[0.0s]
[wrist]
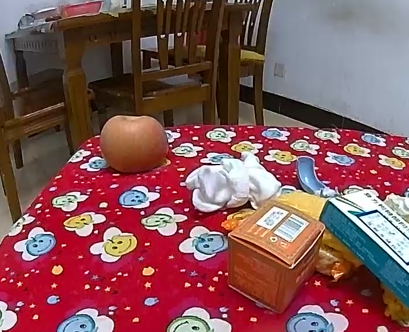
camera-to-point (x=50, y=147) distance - 2065 millimeters
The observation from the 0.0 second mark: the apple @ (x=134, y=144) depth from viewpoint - 382 millimeters
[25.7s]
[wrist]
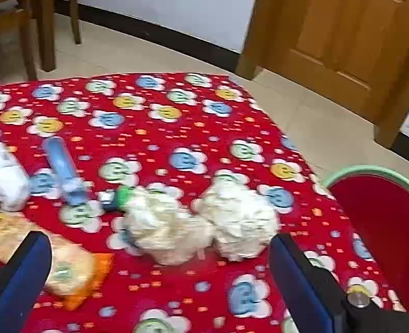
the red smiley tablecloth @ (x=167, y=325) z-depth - 201 millimeters
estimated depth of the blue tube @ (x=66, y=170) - 272 millimeters
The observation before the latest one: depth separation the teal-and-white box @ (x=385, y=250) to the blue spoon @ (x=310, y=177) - 165 millimeters
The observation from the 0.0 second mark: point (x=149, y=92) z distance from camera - 1305 millimeters
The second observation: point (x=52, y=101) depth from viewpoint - 358 millimeters
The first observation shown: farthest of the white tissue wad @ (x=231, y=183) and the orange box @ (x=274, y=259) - The white tissue wad
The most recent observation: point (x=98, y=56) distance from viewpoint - 1650 millimeters
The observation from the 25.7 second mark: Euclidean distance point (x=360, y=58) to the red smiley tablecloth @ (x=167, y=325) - 1806 millimeters
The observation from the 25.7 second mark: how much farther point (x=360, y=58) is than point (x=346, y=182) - 1149 millimeters
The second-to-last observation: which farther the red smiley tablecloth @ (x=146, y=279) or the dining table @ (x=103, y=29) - The dining table
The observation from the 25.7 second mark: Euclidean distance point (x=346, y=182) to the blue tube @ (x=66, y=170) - 373 millimeters
